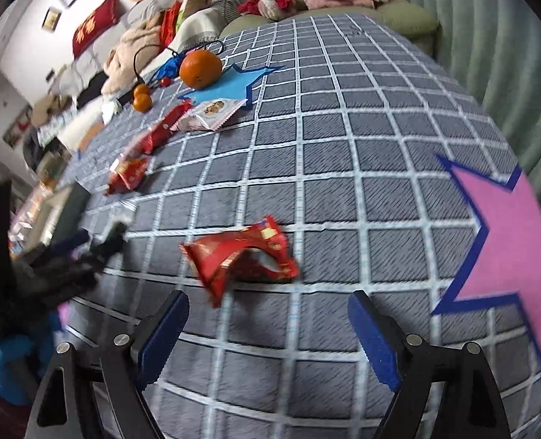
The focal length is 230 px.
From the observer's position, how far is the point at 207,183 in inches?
7.29

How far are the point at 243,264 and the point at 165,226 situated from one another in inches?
3.49

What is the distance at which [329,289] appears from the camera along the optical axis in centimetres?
12.1

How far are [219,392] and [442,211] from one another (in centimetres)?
17.8

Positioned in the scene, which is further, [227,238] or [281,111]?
[281,111]

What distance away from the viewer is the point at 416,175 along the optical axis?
0.448ft

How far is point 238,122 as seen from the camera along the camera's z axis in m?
0.216

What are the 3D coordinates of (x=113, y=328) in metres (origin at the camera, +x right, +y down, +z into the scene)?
(-0.136, 0.093, 0.147)

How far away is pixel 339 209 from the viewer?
14.2cm

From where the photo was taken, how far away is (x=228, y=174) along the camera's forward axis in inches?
7.23

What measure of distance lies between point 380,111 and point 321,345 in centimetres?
19.2

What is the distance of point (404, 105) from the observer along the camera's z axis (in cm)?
16.9

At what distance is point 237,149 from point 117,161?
0.179 metres

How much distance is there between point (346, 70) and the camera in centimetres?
22.0

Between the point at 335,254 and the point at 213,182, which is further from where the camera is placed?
the point at 213,182

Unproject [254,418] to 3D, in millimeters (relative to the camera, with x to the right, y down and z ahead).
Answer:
(-8, 109, 90)

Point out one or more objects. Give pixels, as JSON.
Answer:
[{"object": "crumpled red packet", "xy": [243, 255]}]

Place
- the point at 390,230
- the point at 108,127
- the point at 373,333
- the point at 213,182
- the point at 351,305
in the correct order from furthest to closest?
the point at 108,127
the point at 213,182
the point at 390,230
the point at 351,305
the point at 373,333
